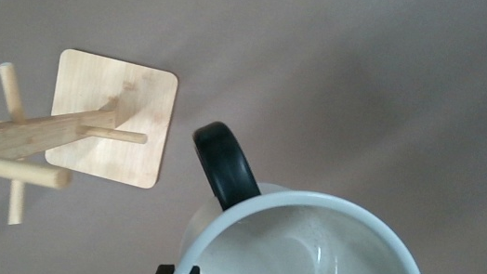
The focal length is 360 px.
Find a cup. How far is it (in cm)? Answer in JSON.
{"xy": [309, 259], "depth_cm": 17.8}
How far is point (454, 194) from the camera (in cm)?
47.5
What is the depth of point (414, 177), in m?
0.476
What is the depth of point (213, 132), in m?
0.139
